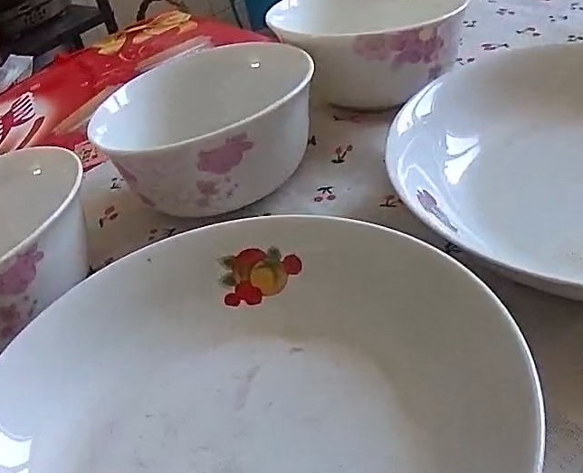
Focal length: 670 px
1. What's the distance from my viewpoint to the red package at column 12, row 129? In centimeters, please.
Approximately 58.2 centimetres.
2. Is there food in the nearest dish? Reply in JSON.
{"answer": "no"}
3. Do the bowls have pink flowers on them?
Yes, pink floral patterns.
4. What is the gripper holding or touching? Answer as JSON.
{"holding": null, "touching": null, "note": "no gripper visible"}
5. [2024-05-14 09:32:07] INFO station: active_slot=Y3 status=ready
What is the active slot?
The active slot is Y3.
